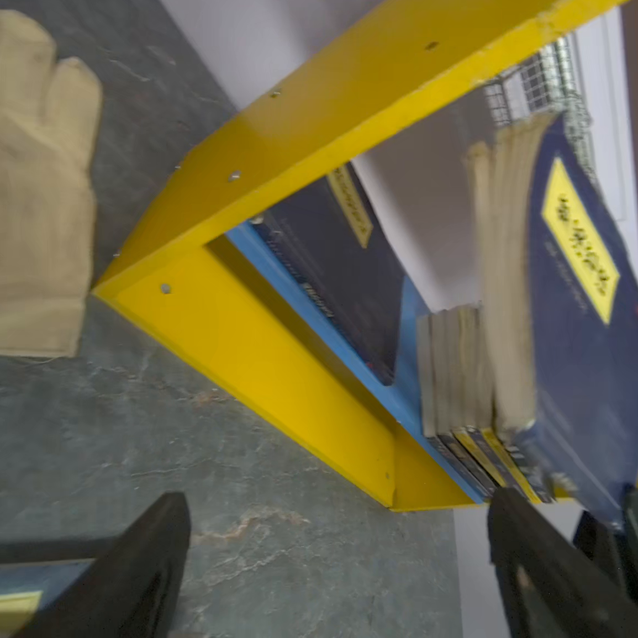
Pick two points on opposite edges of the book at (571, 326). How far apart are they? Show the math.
Physical size ≈ 19.6 cm
Edges: (545, 113), (595, 517)
Apparent size = √((595 - 545)² + (517 - 113)²) = 407 px
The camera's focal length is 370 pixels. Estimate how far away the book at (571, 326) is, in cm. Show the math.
Distance from the camera = focal length × physical size / apparent size = 370 × 19.6 / 407 = 17.8 cm
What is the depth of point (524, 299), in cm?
16.4
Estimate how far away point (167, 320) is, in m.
0.32
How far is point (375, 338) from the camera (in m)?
0.32
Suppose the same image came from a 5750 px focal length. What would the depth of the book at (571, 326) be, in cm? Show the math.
Distance from the camera = focal length × physical size / apparent size = 5750 × 19.6 / 407 = 276.9 cm
